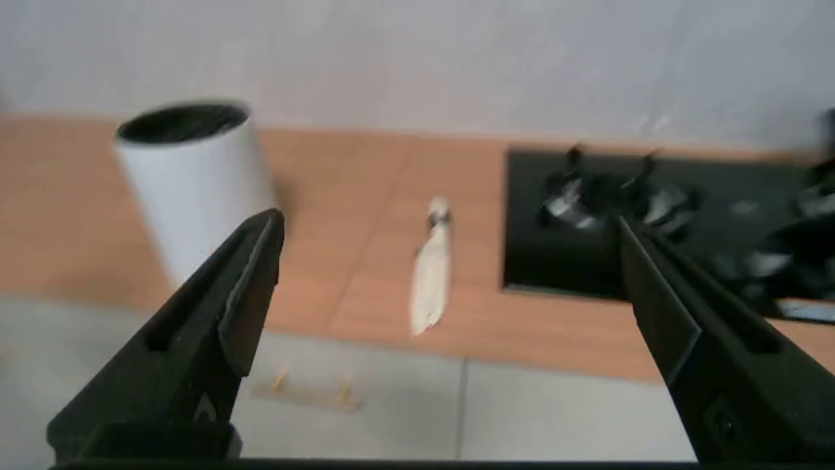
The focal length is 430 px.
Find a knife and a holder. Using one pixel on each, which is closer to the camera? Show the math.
Knife: pixel (431, 266), depth ≈ 50.8 cm
Holder: pixel (196, 183), depth ≈ 44.6 cm
Compare the depths: 44.6 < 50.8
Closer to the camera: holder
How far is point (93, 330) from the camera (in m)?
0.485
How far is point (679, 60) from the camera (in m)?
0.788
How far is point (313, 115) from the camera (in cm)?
100.5
